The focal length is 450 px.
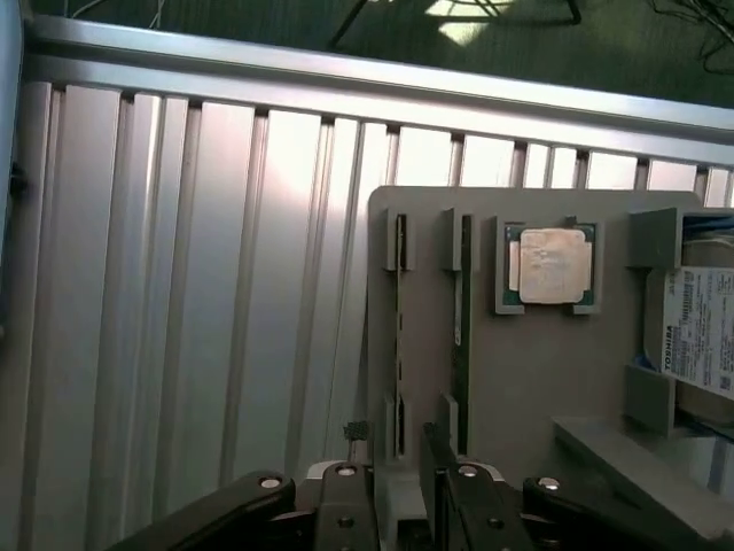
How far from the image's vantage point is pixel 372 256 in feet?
0.893

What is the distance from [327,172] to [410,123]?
2.31 inches

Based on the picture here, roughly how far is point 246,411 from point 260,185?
0.139 meters

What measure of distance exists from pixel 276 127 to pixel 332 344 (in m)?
0.136

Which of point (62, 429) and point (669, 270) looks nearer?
point (669, 270)

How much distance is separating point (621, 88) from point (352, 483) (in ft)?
4.330

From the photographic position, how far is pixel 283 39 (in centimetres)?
107.8

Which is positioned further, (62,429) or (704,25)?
(704,25)

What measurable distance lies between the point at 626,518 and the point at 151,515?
28.5 centimetres

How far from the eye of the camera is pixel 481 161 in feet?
0.911

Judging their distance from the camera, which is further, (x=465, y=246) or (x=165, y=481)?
(x=165, y=481)

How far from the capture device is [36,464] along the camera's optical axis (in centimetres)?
27.3

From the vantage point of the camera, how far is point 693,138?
286 mm

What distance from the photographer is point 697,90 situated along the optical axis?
3.728ft

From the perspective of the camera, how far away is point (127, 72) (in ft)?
0.872

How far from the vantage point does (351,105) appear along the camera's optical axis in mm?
273

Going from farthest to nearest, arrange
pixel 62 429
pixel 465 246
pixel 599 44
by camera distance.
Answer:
pixel 599 44, pixel 62 429, pixel 465 246

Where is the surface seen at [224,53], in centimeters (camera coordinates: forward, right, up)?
(26.7, -8.4, 13.6)

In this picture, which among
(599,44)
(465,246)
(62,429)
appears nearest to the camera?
(465,246)

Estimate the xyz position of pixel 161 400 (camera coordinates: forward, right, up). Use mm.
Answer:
(275, -125, -73)

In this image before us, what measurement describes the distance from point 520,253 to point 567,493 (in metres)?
0.184

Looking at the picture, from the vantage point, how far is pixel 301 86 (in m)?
0.272

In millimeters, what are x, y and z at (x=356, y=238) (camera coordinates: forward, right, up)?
(276, -6, 26)
